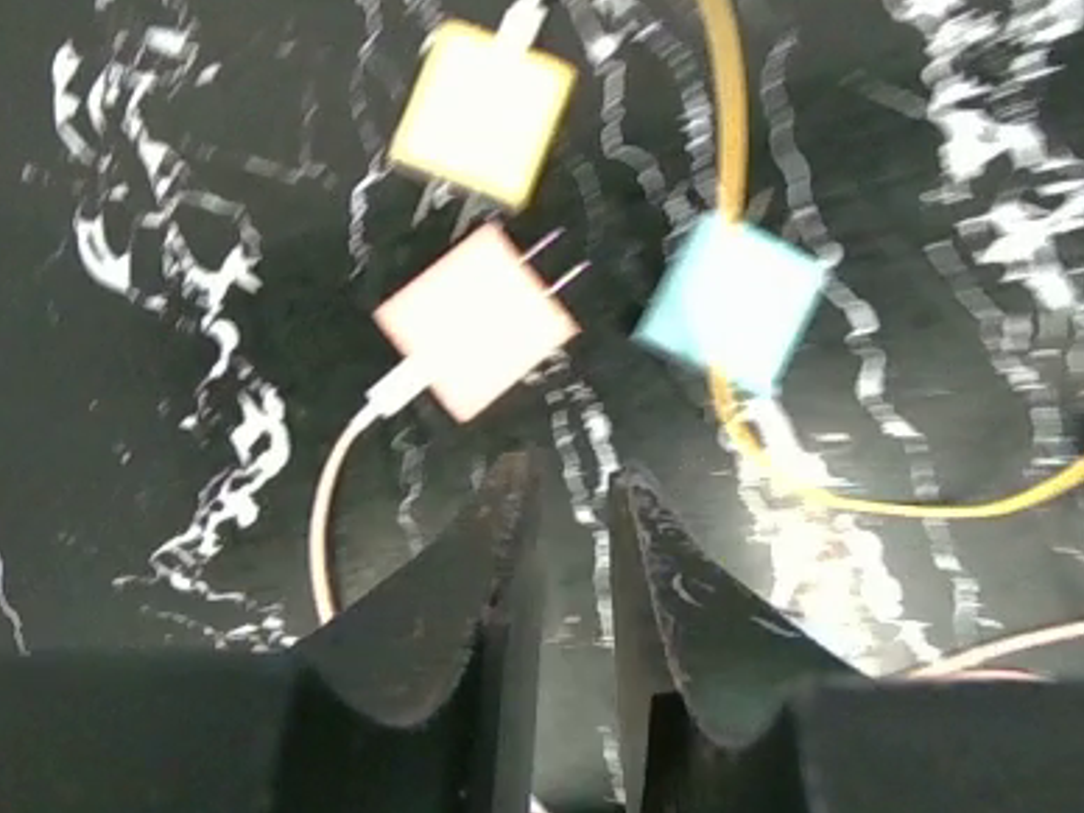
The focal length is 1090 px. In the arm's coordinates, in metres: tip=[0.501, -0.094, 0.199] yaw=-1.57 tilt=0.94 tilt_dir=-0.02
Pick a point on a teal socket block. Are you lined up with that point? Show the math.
Teal socket block: pixel (733, 305)
Where the gripper would land if it went straight down: (565, 449)
Offset right in the picture ≈ 0.047 m
Offset up in the picture ≈ 0.043 m
Picture right, in the arm's axes = (cos(yaw), sin(yaw)) = (cos(-1.57), sin(-1.57)) = (0.001, -1.000)
Picture up, in the arm's axes = (-sin(yaw), cos(yaw)) = (1.000, 0.001)
Move = offset right × picture right + offset up × picture up = 0.047 × (0.001, -1.000) + 0.043 × (1.000, 0.001) = (0.043, -0.047) m
New position = tip + move = (0.501, -0.094) + (0.043, -0.047) = (0.544, -0.141) m
Length of the move = √(0.043² + (-0.047)²) = 0.064 m
Lined up (within 0.02 m)? 0.064 ≥ 0.02, so no
